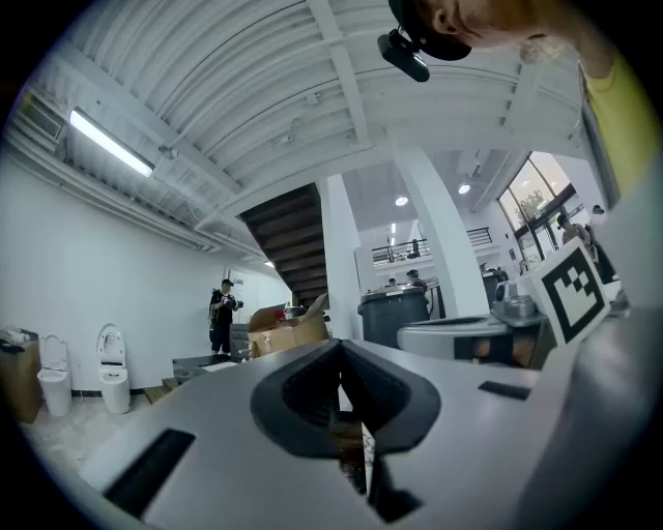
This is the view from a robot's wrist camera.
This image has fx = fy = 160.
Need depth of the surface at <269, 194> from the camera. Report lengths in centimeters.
176.7 centimeters

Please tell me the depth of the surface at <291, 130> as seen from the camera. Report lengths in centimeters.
123.4 centimeters

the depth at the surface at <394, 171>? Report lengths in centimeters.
425.6 centimeters

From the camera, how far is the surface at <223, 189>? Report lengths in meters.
1.592 meters

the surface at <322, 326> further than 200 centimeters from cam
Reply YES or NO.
NO

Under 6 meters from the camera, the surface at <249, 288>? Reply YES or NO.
YES

